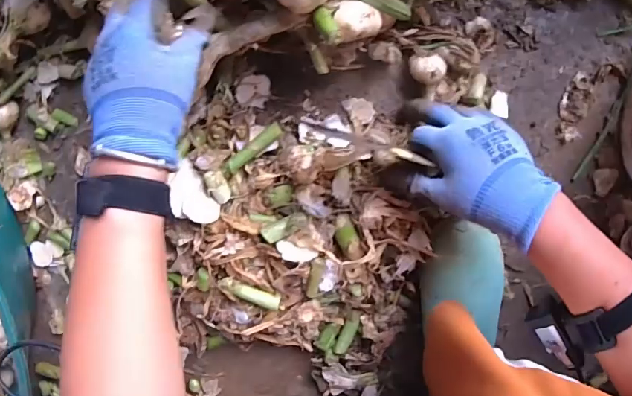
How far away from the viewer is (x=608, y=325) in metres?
0.29

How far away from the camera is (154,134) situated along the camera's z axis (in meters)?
0.28

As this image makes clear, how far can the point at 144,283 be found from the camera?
262 millimetres

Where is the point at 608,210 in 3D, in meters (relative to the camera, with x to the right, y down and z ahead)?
(0.370, 0.013, 0.492)

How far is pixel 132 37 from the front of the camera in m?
0.27

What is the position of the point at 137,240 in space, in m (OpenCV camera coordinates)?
(-0.108, 0.026, 0.261)

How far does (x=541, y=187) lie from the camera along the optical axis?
32.9cm

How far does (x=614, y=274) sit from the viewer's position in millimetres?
288

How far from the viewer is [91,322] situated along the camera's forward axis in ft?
0.80

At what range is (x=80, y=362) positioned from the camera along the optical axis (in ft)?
0.77

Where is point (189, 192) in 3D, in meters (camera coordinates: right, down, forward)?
(-0.124, -0.006, 0.437)

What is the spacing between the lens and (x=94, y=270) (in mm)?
251
